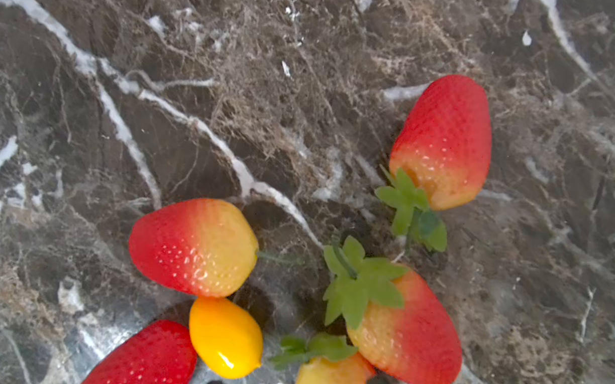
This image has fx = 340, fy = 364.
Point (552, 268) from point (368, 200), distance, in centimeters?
9.5

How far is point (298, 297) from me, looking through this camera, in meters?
0.165

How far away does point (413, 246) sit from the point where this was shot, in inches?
6.6

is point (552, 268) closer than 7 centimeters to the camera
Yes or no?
no

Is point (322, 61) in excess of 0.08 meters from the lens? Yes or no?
yes

